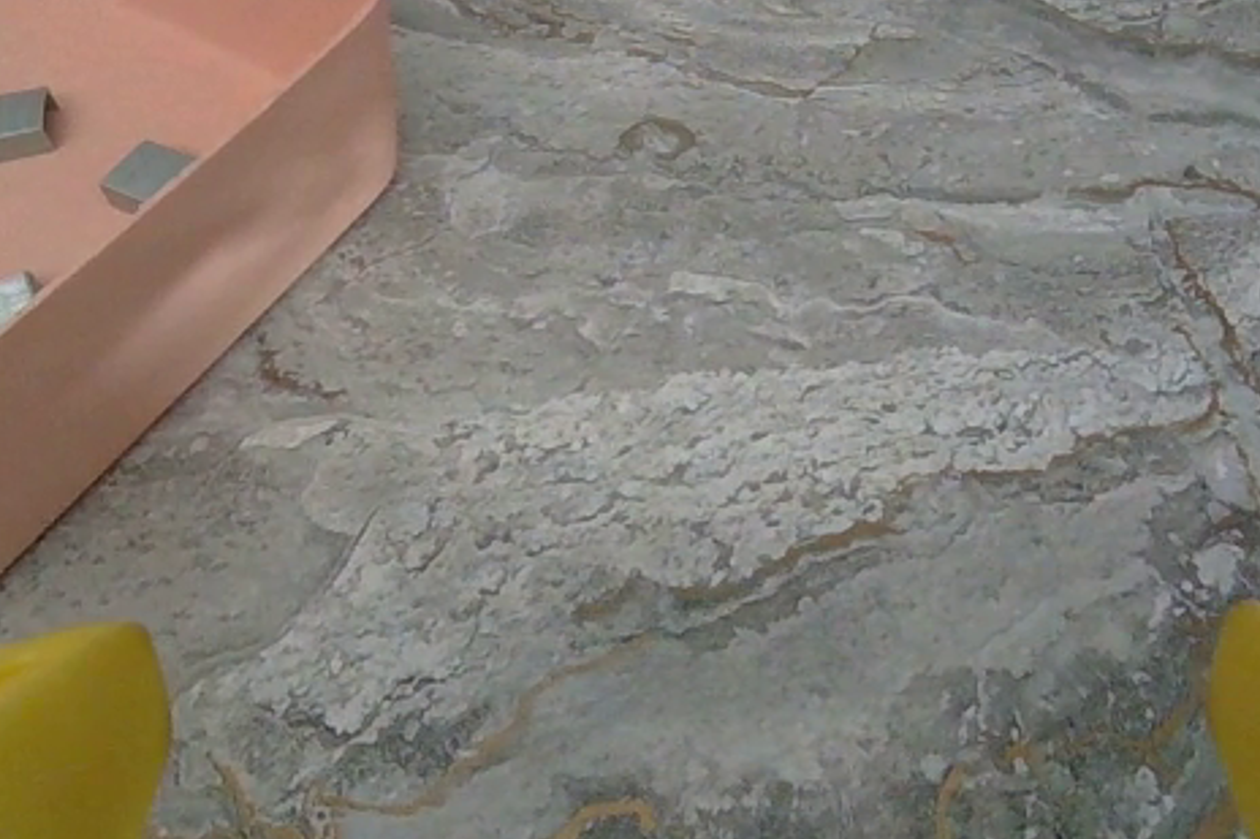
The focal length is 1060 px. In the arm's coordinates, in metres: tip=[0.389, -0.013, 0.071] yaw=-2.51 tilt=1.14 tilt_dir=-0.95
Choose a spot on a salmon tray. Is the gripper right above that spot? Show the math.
Salmon tray: pixel (131, 400)
Spot straight below the gripper: (686, 815)
Gap right in the image: about -0.082 m
Gap up in the image: about 0.054 m
Image right, in the arm's axes = (cos(yaw), sin(yaw)) = (cos(-2.51), sin(-2.51)) = (-0.807, -0.590)
Image up, in the arm's axes = (-sin(yaw), cos(yaw)) = (0.590, -0.807)
Move = gap right * image right + gap up * image up = -0.082 * (-0.807, -0.590) + 0.054 * (0.590, -0.807) = (0.098, 0.005) m
Target = tip + move = (0.389, -0.013) + (0.098, 0.005) = (0.487, -0.008) m
Length of the move = sqrt(0.098^2 + 0.005^2) = 0.098 m
Lined up (within 0.02 m)? 0.098 >= 0.02, so no
